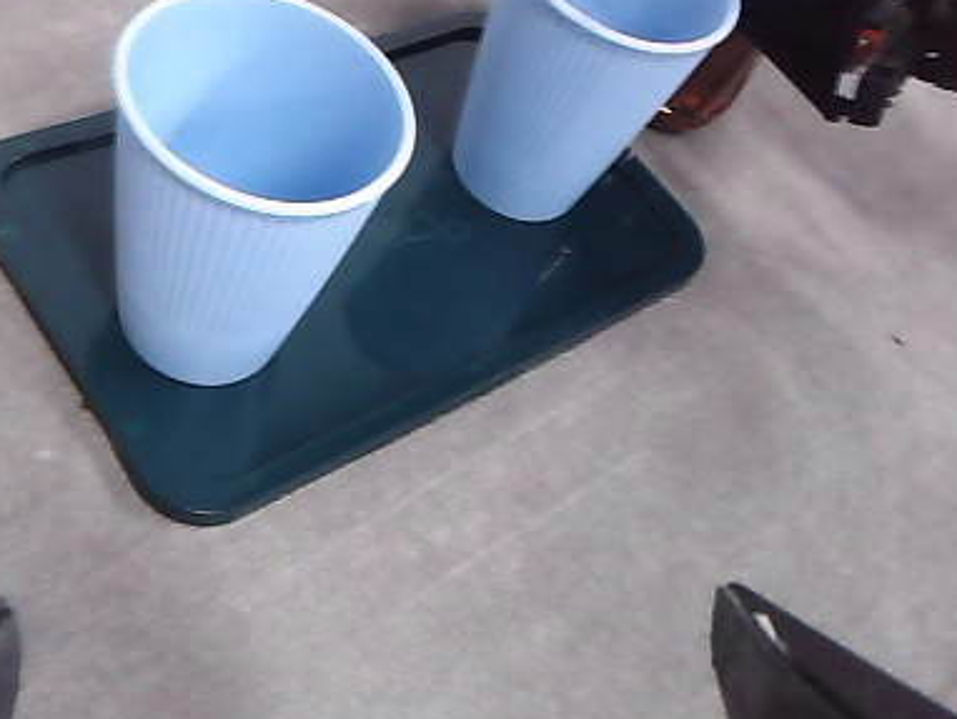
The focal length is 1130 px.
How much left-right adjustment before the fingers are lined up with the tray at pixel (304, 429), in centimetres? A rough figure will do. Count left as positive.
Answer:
2
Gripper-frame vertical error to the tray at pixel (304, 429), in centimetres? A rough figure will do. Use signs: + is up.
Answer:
-9
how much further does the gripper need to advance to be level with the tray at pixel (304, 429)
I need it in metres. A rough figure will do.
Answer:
0.24
